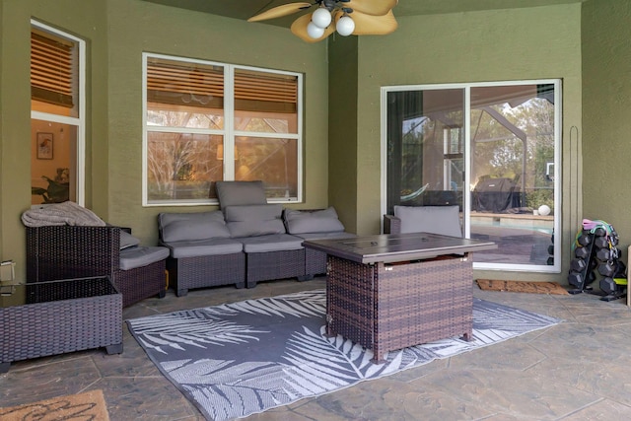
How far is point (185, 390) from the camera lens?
7.96 ft

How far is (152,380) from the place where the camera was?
8.45ft

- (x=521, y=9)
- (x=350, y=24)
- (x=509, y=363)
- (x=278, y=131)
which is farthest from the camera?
(x=278, y=131)

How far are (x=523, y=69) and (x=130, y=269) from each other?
185 inches

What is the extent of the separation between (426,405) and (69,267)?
9.81 feet

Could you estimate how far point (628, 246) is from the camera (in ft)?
14.6

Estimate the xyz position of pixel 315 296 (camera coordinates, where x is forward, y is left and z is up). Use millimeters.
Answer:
(4555, 5, -870)

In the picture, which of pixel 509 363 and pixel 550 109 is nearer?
pixel 509 363

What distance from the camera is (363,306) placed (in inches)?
114

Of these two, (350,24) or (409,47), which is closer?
(350,24)

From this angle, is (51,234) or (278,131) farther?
(278,131)

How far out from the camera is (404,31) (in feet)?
18.0

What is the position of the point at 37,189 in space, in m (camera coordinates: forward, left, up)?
(4.17, 2.58, 0.19)

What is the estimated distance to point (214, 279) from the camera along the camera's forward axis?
185 inches

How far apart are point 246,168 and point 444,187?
2571 millimetres

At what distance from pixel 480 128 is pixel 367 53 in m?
1.67

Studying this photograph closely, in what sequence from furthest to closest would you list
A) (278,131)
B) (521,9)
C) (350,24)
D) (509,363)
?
(278,131), (521,9), (350,24), (509,363)

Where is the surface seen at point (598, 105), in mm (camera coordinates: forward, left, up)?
(4844, -3057, 1138)

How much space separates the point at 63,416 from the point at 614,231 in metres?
5.01

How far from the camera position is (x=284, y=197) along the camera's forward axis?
6301mm

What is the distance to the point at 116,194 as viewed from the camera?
16.8 ft

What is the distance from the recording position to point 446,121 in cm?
553

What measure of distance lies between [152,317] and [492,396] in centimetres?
272
